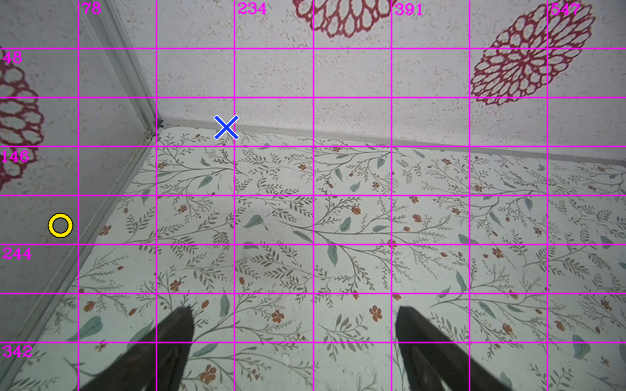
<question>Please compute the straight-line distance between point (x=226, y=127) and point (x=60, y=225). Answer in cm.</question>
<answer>31.1 centimetres</answer>
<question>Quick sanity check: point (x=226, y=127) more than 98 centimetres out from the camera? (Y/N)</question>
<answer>N</answer>
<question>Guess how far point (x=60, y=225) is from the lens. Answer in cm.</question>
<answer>32.8 centimetres</answer>
